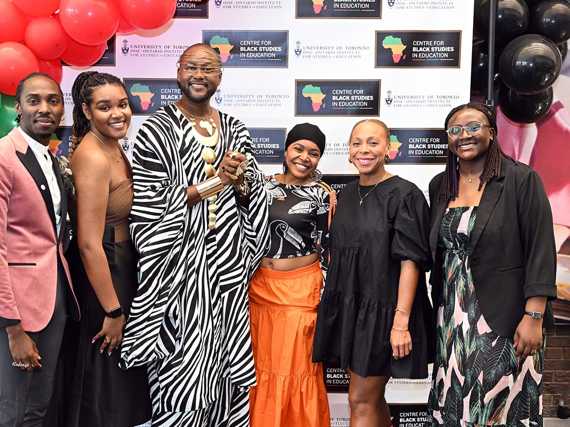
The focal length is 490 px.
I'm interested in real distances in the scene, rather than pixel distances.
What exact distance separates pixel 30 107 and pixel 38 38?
79cm

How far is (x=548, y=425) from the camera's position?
407cm

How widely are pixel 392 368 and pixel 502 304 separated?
2.05ft

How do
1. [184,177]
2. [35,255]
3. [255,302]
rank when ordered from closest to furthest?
[35,255]
[184,177]
[255,302]

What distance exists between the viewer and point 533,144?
396 centimetres

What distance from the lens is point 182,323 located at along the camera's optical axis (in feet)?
7.75

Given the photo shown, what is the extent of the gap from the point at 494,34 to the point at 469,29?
183 millimetres

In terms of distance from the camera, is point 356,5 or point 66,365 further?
point 356,5

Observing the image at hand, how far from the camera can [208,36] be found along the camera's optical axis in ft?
11.6

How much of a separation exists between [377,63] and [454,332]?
6.72 feet

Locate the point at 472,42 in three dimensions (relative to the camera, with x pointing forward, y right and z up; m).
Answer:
(3.74, 1.39, 1.27)

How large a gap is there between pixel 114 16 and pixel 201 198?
4.07 ft

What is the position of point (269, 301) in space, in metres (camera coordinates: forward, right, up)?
(2.79, -0.09, -0.50)

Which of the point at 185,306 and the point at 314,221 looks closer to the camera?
the point at 185,306

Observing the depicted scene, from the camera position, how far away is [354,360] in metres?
2.59

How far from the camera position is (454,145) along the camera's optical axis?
249 centimetres

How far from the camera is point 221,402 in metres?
2.54

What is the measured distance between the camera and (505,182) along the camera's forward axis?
241 centimetres

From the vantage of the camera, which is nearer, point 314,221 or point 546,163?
point 314,221

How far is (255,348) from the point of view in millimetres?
2823

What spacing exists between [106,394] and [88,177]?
1042mm

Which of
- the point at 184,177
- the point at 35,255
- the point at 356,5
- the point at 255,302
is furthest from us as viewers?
the point at 356,5

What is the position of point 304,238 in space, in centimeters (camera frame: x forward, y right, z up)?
(282, 11, -14)
